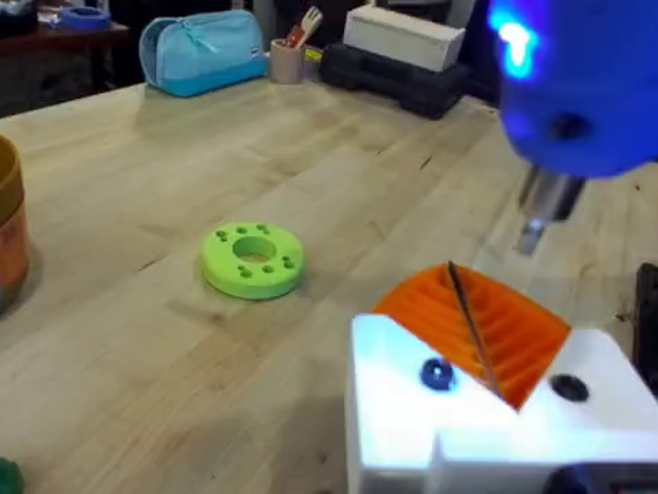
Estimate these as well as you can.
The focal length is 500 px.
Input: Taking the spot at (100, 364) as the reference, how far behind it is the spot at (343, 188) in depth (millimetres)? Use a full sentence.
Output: From the viewpoint, the spot at (343, 188) is farther than the spot at (100, 364) by approximately 254 mm.
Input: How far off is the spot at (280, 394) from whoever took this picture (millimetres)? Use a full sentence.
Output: In camera coordinates, the spot at (280, 394) has a depth of 334 mm.
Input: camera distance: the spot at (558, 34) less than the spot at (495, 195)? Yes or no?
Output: yes
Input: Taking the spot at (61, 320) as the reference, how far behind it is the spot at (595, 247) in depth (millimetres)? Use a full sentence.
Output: The additional distance from the camera to the spot at (595, 247), beyond the spot at (61, 320), is 217 mm.
